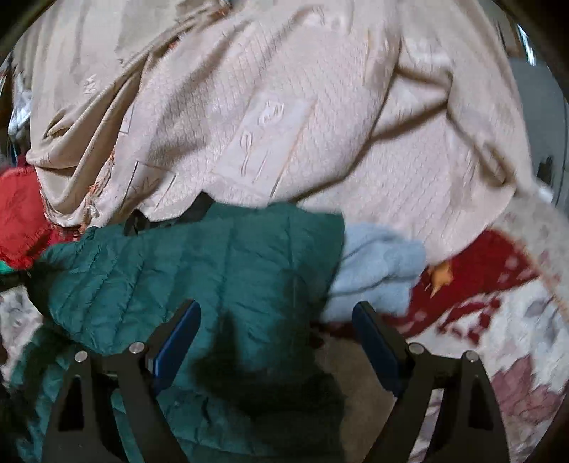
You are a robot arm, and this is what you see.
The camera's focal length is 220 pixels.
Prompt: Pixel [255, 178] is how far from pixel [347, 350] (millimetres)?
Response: around 251 millimeters

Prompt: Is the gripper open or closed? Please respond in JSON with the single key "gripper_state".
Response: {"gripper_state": "open"}

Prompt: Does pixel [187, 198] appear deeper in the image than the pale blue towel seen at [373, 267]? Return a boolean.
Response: true

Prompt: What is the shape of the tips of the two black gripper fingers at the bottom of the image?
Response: Rounded and tapered

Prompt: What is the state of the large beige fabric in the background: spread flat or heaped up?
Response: Heaped up

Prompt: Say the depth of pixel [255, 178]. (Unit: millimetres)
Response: around 303 millimeters

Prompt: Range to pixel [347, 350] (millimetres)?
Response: around 190 millimeters

